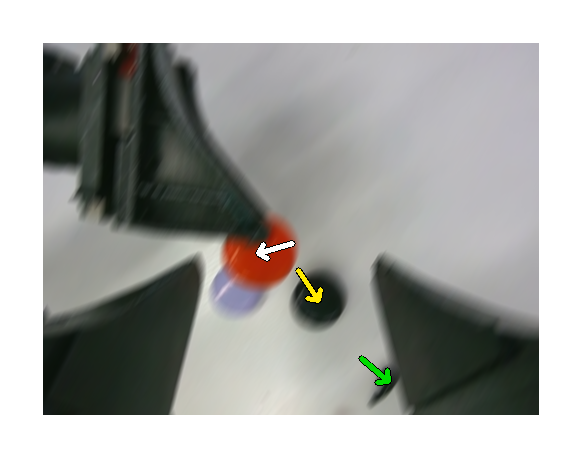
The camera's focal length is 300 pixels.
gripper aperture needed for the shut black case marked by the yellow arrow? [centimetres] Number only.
4.7
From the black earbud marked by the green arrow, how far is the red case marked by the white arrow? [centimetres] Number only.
17.4
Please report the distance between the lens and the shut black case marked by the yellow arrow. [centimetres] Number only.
27.4
